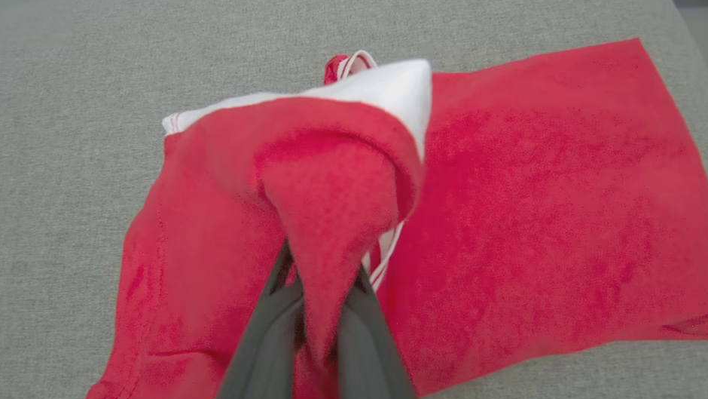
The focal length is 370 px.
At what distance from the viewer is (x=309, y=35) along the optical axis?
0.899 ft

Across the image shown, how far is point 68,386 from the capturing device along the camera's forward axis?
0.189 m

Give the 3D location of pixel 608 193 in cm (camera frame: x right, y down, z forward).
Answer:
(12.8, -0.4, 20.1)

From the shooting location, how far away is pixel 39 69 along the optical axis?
0.900 ft

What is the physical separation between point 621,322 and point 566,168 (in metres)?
0.076

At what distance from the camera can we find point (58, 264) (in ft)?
0.690

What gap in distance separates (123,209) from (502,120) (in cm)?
23.2

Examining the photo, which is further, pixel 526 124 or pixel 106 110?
pixel 106 110

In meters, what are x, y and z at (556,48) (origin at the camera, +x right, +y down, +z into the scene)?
(0.140, -0.105, 0.264)

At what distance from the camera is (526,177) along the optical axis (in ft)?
0.664

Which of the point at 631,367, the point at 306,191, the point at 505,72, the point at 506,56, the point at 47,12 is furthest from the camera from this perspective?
the point at 47,12

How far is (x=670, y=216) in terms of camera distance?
7.66 inches

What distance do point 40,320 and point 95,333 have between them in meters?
0.039

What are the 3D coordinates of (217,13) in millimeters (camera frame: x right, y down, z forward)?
(-114, -156, 289)

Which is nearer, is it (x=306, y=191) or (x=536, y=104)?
(x=306, y=191)

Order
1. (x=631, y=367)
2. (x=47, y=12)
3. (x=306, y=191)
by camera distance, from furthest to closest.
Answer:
(x=47, y=12) > (x=631, y=367) > (x=306, y=191)

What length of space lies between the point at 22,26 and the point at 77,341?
30.8 cm

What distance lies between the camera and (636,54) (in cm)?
24.2

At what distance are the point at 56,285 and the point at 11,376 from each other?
0.054m

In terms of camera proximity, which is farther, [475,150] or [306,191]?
[475,150]

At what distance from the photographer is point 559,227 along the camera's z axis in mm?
196

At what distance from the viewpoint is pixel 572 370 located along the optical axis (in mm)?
190

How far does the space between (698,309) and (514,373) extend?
85 mm
